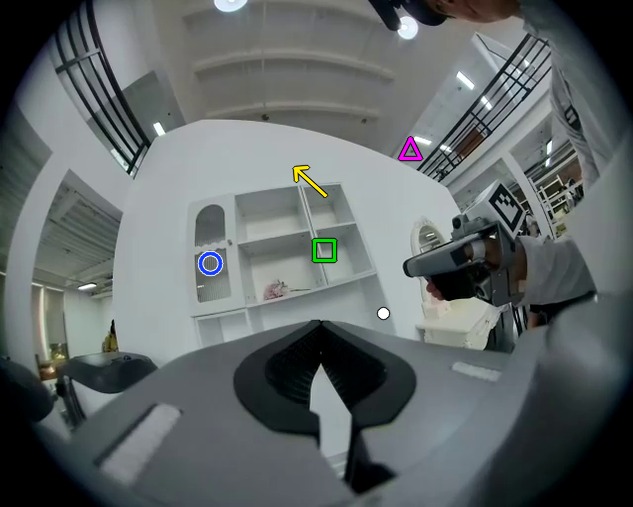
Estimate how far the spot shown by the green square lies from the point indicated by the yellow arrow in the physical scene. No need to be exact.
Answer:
The distance is about 777 mm.
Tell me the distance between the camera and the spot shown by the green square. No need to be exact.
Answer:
I'd estimate 1031 mm.
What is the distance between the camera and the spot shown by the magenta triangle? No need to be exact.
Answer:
That's 4185 mm.
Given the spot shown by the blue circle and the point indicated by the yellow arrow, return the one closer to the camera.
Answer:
The spot shown by the blue circle, by the look of it.
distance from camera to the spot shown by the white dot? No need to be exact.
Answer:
Looks like 797 mm.
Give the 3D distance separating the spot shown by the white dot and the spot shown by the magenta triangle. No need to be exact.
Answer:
Roughly 6010 mm.
